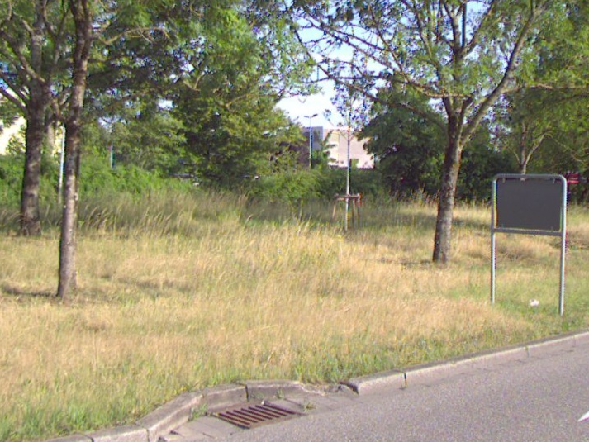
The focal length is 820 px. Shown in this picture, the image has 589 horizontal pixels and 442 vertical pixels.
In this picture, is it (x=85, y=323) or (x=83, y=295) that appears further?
(x=83, y=295)

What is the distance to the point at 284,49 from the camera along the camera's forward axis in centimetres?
965

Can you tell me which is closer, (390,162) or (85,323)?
(85,323)

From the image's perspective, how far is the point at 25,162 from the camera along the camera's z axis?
1690 cm

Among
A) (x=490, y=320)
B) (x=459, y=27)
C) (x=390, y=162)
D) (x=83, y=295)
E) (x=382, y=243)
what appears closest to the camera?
(x=490, y=320)

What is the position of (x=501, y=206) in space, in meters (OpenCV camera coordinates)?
(2.69, -0.18, 10.91)

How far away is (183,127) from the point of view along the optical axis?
35052mm

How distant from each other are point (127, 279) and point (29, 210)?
17.6ft

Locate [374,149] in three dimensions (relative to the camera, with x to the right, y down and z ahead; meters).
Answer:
(4.37, -3.80, 45.42)

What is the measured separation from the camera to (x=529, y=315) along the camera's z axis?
31.6ft

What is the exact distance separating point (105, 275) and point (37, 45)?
26.5 ft

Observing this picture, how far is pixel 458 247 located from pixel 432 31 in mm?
4833

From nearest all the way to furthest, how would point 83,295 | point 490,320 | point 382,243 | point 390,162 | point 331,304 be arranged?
1. point 490,320
2. point 331,304
3. point 83,295
4. point 382,243
5. point 390,162

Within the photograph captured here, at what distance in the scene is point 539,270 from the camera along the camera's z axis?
1532 cm

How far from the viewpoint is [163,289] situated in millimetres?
11446

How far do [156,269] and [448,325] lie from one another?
5.76 meters

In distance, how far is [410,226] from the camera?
24.8 m

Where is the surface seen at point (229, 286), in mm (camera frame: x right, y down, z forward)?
(-891, 841, 11084)

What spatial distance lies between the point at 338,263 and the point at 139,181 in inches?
809

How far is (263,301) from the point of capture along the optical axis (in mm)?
9460

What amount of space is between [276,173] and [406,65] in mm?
25469

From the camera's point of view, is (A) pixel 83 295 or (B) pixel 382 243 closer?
(A) pixel 83 295

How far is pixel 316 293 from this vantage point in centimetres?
1095
